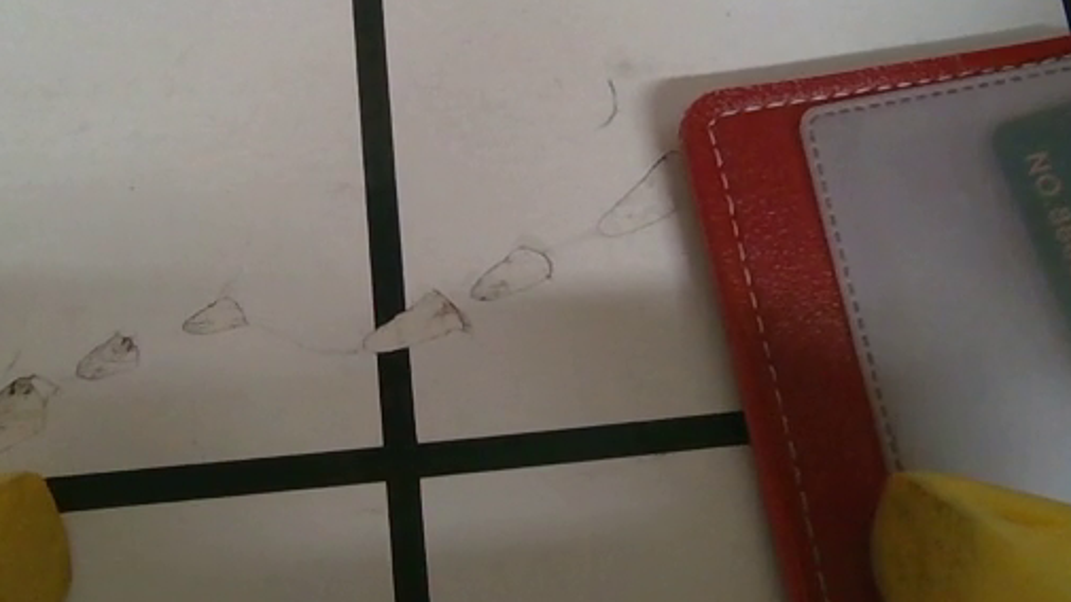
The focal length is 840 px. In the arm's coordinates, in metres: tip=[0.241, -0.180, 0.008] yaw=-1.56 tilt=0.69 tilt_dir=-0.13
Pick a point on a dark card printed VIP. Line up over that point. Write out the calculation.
Dark card printed VIP: at (1063, 153)
Going straight down, the gripper lands at: (458, 507)
Offset right in the picture ≈ 0.074 m
Offset up in the picture ≈ 0.041 m
Picture right, in the arm's axes = (cos(yaw), sin(yaw)) = (cos(-1.56), sin(-1.56)) = (0.011, -1.000)
Picture up, in the arm's axes = (-sin(yaw), cos(yaw)) = (1.000, 0.011)
Move = offset right · picture right + offset up · picture up = 0.074 · (0.011, -1.000) + 0.041 · (1.000, 0.011) = (0.042, -0.074) m
Goal = tip + move = (0.241, -0.180) + (0.042, -0.074) = (0.283, -0.254) m
Length of the move = √(0.042² + (-0.074)²) = 0.085 m
Lined up before the move (within 0.02 m)? 0.085 ≥ 0.02, so no
